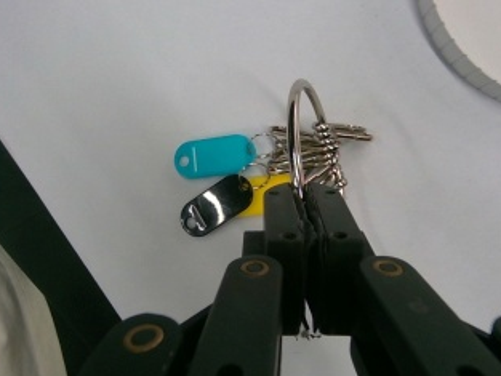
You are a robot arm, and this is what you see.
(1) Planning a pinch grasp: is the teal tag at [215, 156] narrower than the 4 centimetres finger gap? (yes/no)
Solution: yes
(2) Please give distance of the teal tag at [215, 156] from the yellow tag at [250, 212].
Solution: Roughly 3.7 centimetres.
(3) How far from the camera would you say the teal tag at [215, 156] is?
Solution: The camera is 19.5 centimetres from the teal tag at [215, 156].
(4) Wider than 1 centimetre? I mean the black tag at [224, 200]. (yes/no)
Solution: yes
